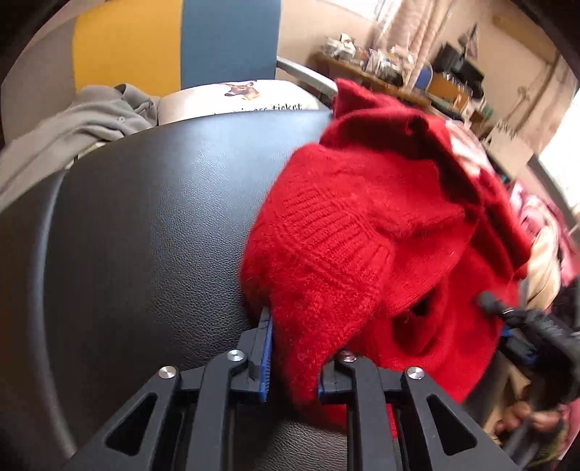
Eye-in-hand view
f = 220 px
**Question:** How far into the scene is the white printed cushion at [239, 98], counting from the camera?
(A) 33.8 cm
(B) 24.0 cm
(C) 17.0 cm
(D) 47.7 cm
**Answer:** (D) 47.7 cm

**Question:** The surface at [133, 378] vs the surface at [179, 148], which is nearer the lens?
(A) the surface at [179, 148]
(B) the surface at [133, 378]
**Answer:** (B) the surface at [133, 378]

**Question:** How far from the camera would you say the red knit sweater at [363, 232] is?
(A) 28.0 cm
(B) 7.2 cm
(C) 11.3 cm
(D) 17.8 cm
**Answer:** (C) 11.3 cm

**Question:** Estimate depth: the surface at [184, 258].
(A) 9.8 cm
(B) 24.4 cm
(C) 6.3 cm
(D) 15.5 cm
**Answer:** (D) 15.5 cm

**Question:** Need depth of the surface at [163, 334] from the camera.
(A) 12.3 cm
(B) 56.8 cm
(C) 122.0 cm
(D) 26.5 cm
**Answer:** (A) 12.3 cm

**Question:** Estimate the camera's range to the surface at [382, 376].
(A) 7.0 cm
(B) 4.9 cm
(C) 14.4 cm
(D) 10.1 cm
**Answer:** (A) 7.0 cm

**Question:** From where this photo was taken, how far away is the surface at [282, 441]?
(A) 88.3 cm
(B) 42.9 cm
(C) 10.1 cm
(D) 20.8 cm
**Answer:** (C) 10.1 cm

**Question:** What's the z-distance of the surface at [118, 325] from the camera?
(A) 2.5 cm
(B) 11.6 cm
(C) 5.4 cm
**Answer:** (B) 11.6 cm

